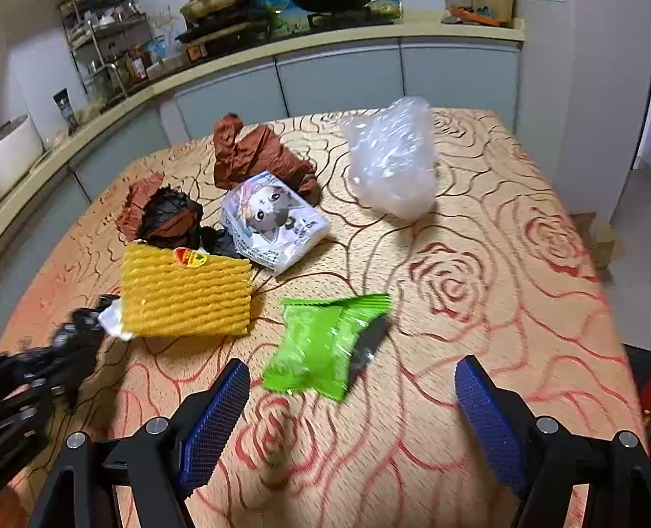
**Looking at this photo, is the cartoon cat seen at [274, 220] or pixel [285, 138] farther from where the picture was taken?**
pixel [285, 138]

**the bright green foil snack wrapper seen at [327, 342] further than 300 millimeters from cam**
No.

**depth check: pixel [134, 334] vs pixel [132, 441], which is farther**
pixel [134, 334]

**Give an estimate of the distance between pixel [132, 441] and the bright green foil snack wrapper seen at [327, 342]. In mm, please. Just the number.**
97

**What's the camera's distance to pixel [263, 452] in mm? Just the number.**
131

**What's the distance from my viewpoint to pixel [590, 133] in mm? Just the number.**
565

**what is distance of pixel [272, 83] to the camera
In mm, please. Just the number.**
834

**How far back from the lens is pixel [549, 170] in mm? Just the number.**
707

